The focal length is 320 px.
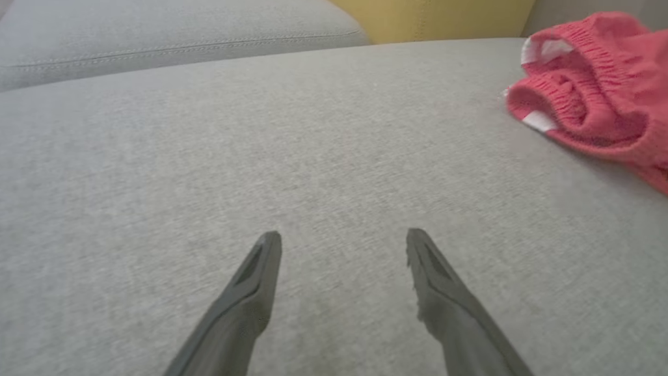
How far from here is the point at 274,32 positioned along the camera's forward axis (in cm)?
47.9

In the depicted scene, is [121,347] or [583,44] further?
[583,44]

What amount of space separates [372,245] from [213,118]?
0.417 ft

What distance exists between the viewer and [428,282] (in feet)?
0.252

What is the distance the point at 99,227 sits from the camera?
128 millimetres

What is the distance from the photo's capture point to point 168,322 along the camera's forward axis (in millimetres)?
101

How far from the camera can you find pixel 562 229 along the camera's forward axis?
14.8 centimetres

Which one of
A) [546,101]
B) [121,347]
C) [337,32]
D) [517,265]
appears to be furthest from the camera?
[337,32]

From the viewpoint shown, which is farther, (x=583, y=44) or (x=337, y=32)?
(x=337, y=32)

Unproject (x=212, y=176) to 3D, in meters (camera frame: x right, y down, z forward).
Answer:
(-0.058, -0.005, 0.154)

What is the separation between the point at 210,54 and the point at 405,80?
0.299 m

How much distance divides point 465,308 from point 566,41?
8.69 inches

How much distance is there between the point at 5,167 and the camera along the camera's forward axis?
0.152m

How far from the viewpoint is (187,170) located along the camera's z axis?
0.513ft

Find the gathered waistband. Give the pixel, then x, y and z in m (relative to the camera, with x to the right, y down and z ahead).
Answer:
[576,62], at (0.161, -0.084, 0.208)

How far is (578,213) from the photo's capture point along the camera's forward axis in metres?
0.158

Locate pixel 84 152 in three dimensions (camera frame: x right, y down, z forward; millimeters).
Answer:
(-127, -18, 164)

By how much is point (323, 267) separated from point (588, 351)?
0.103 metres
